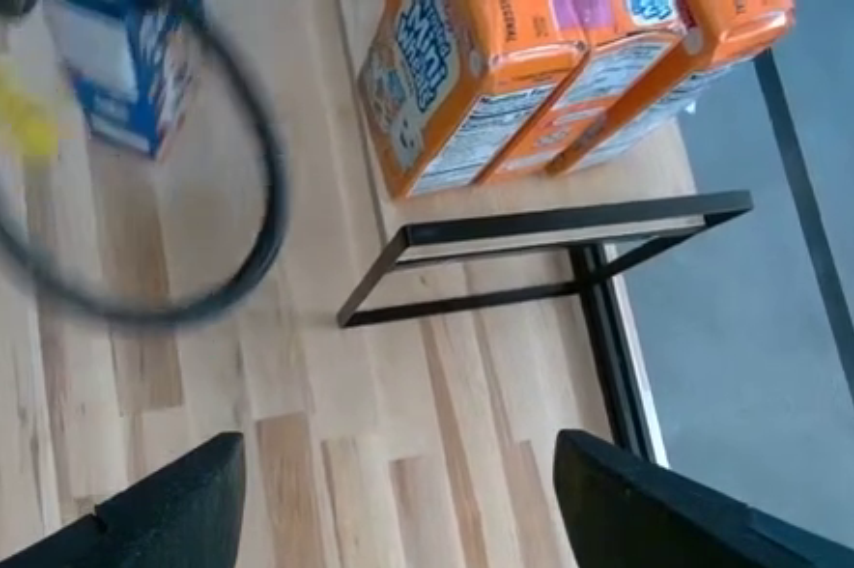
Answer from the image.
Question: which direction should the robot hand go, and how much, to face the orange box seen at <472, 58> straight on
Answer: 1.3 inches to the right, 2.9 inches up

Question: What is the forward (approach-axis) distance from the jaw tips to the orange box seen at <472, 58>?
Answer: approx. 6.1 inches

